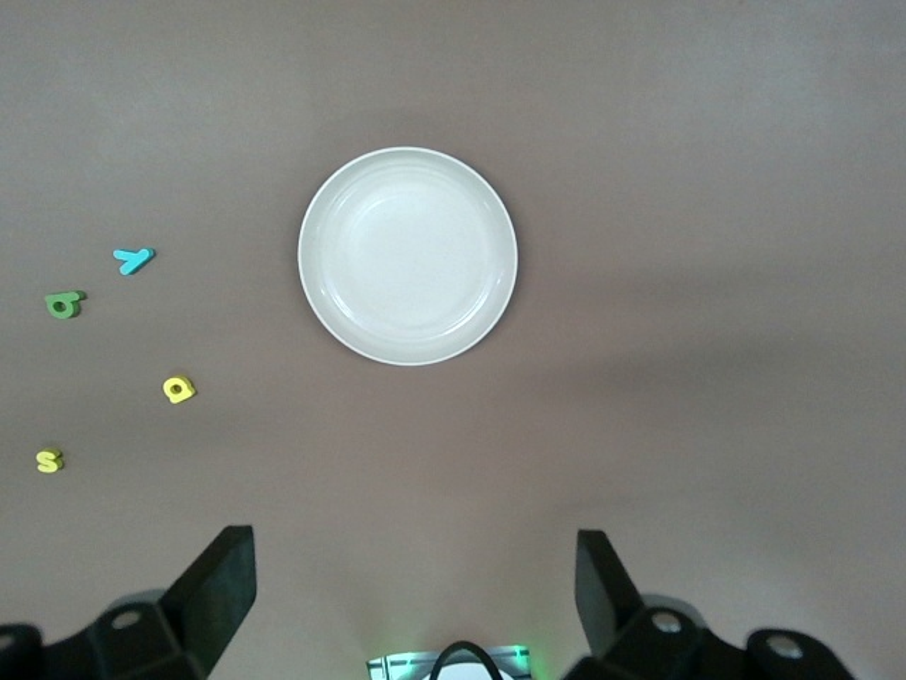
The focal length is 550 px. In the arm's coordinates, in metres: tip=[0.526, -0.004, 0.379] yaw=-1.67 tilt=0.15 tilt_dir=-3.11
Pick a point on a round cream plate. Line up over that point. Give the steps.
Round cream plate: pixel (406, 240)
Where the gripper would land: (433, 299)
Gap right in the picture ≈ -0.024 m
Gap up in the picture ≈ 0.057 m
Picture right, in the arm's axes = (cos(yaw), sin(yaw)) = (cos(-1.67), sin(-1.67)) = (-0.099, -0.995)
Picture up, in the arm's axes = (-sin(yaw), cos(yaw)) = (0.995, -0.099)
Move = gap right × picture right + gap up × picture up = -0.024 × (-0.099, -0.995) + 0.057 × (0.995, -0.099) = (0.059, 0.018) m
Goal = tip + move = (0.526, -0.004) + (0.059, 0.018) = (0.585, 0.014) m
Distance to move = √(0.059² + 0.018²) = 0.062 m
Already lined up (within 0.02 m)? 0.062 ≥ 0.02, so no
